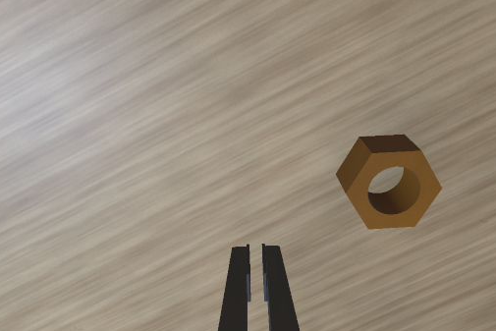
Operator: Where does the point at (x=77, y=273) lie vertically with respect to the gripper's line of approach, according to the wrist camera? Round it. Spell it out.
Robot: down five centimetres
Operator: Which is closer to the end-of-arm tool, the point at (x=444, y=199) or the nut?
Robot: the nut
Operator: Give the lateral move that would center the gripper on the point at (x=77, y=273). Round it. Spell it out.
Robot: left nine centimetres
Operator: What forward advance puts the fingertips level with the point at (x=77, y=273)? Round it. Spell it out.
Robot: six centimetres
